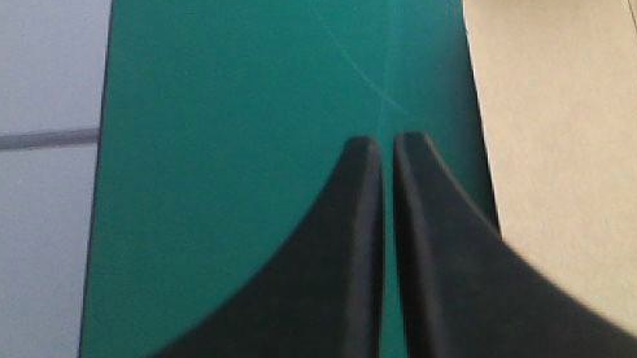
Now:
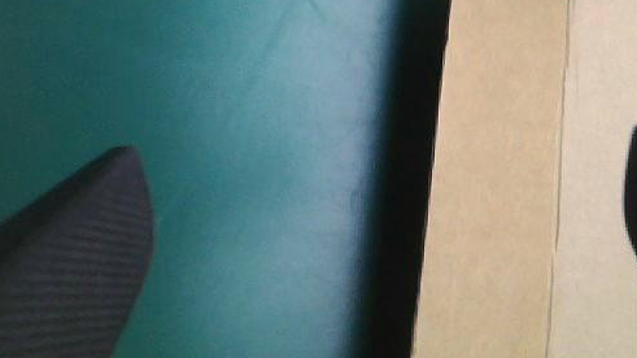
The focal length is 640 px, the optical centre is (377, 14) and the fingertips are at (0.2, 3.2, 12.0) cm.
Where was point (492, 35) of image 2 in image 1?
[541, 99]
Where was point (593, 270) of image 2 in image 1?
out of view
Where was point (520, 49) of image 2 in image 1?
[585, 96]
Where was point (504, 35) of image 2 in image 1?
[557, 92]
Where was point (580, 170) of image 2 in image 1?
out of view
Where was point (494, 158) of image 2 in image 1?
[584, 204]
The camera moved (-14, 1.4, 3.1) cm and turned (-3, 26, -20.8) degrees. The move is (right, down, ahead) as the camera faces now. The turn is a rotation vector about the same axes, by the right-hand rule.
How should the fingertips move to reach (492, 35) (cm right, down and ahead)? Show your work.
In image 1: (541, 99)
Lens distortion: small
With the camera's turn undone = (541, 99) rotated by (3, -26, 20.8) degrees = (217, 65)
Parallax in x = 217 − 492 = -275 px
Pixels from centre = 217 − 377 = -160 px
Depth = (focal length × move right − pixels from centre × move ahead) ÷ parallax = (640 × (-14) − (-160) × 3.1) ÷ (-275) = (-8960 − (-496)) ÷ (-275) = -8464 ÷ (-275) = 30.8 cm
Right of the camera = (x − centre x) × depth ÷ focal length = (492 − 377) × 30.8 ÷ 640 = 5.5 cm
Down from the camera = (y − centre y) × depth ÷ focal length = (35 − 14) × 30.8 ÷ 640 = 1.0 cm
Offset = (right, down, depth) − fingertips = (5.5, 1.0, 30.8) − (0.2, 3.2, 12.0) = (5.3, -2.2, 18.8) cm
Between the fingers? no
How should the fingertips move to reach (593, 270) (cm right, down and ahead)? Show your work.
In image 1: out of view, so can't triangulate
Depth ≈ 33.4 cm
Right of the camera ≈ 11.2 cm
Down from the camera ≈ 13.2 cm
Offset = (right, down, depth) − fingertips = (11.2, 13.2, 33.4) − (0.2, 3.2, 12.0) = (11.0, 10.0, 21.4) cm
Between the fingers? no
